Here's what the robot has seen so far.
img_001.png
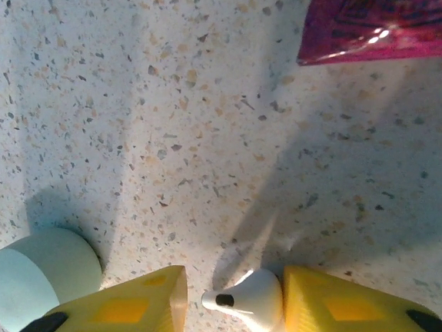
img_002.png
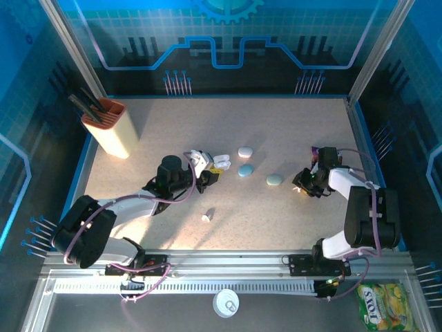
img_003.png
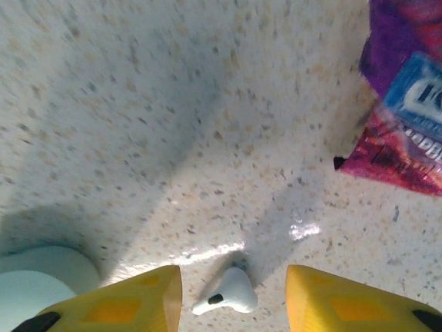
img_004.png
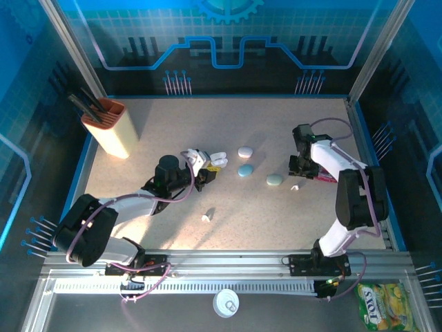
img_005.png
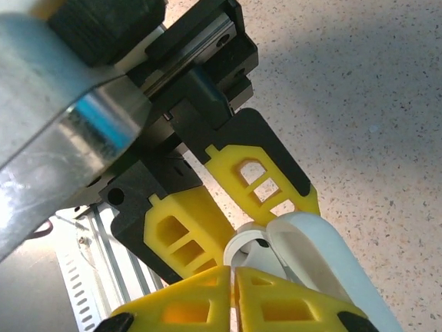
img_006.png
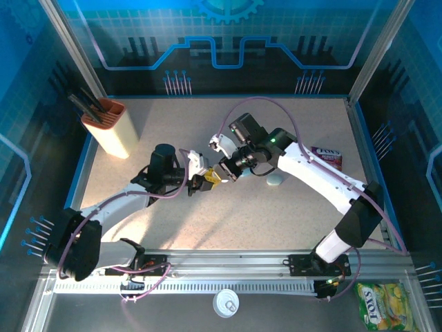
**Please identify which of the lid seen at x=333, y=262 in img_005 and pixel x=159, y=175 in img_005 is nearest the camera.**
lid seen at x=333, y=262 in img_005

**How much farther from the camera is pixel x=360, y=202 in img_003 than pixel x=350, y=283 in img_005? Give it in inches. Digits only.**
1.9

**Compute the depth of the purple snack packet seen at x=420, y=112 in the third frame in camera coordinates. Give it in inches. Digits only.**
3.6

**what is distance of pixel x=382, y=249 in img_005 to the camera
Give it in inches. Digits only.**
10.5

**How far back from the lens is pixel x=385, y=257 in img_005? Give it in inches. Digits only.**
10.4

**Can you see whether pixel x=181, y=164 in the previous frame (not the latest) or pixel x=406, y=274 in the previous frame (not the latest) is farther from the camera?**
pixel x=406, y=274 in the previous frame (not the latest)

